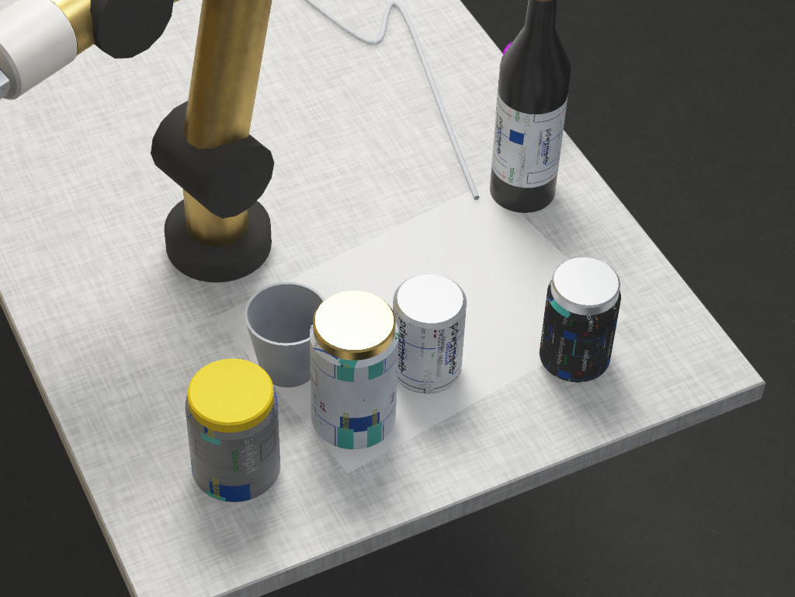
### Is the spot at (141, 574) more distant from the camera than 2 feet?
yes

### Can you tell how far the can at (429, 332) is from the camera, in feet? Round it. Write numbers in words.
six feet

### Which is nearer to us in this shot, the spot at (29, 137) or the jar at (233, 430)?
the jar at (233, 430)

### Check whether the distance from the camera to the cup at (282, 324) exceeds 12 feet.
no

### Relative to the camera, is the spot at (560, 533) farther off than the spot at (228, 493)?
yes

